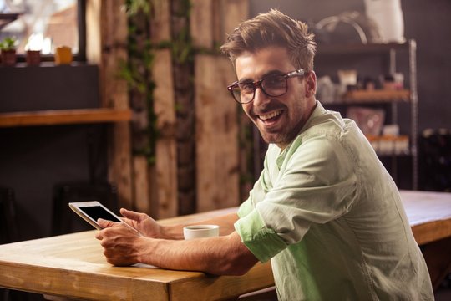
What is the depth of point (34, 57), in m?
5.348
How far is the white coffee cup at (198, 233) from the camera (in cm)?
239.1
